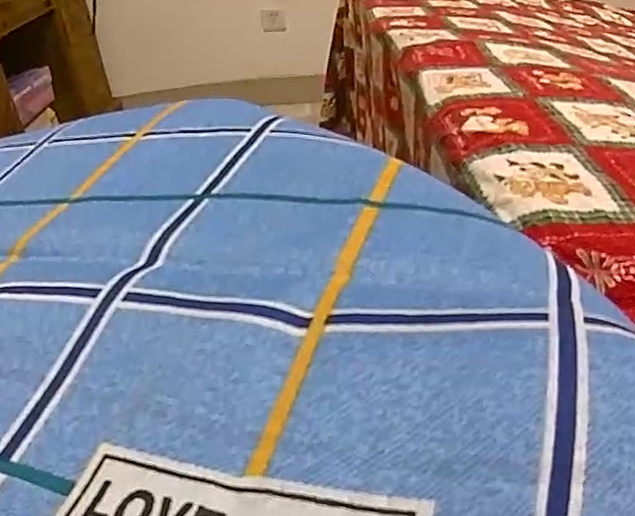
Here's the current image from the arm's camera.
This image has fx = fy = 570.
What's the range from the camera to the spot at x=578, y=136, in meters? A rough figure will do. I'd estimate 0.36 meters.
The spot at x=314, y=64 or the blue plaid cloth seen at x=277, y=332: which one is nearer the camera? It's the blue plaid cloth seen at x=277, y=332.
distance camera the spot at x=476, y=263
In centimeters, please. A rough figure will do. Close to 20 centimeters.
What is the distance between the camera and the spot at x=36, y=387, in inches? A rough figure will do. Close to 7 inches.
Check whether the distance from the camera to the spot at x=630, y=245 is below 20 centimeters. Nope.
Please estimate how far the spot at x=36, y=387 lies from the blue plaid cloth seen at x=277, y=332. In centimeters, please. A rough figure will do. Looks like 8 centimeters.
